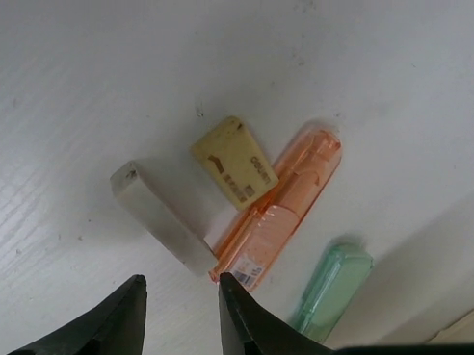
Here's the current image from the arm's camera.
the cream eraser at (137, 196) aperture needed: 1.3cm.
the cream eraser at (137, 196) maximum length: 5.7cm.
